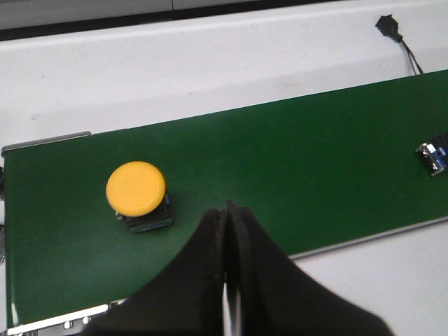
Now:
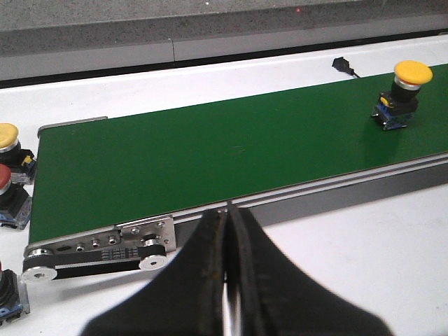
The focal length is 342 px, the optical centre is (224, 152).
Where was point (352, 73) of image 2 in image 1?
[400, 40]
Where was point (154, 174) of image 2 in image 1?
[154, 228]
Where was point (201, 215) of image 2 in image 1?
hidden
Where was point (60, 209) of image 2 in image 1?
[42, 281]
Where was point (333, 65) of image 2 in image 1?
[377, 25]
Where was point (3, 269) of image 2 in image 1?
out of view
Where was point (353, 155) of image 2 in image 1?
[399, 202]
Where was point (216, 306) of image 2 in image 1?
on the gripper
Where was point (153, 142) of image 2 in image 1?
hidden
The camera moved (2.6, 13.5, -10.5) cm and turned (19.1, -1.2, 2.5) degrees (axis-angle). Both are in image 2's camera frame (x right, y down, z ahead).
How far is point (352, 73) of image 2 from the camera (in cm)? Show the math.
Match in image 1: (400, 40)
Lens distortion: small
Without the rotation = (400, 40) rotated by (-19.1, 1.2, -2.5) degrees = (397, 150)
Parallax in y = 150 - 73 = 77 px
Pixels from centre = 150 - 152 = -2 px
Depth = (focal length * move down - pixels from centre * move ahead) / parallax = (342 * 13.5 - (-2) * (-10.5)) / 77 = (4617 - 21) / 77 = 4596 / 77 = 59.7 cm
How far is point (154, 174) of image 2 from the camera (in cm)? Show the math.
Match in image 1: (154, 228)
Lens distortion: small
Without the rotation = (154, 228) rotated by (-19.1, 1.2, -2.5) degrees = (158, 365)
Parallax in y = 365 - 174 = 191 px
Pixels from centre = 365 - 152 = 213 px
Depth = (focal length * move down - pixels from centre * move ahead) / parallax = (342 * 13.5 - 213 * (-10.5)) / 191 = (4617 - (-2236.5)) / 191 = 6853.5 / 191 = 35.9 cm
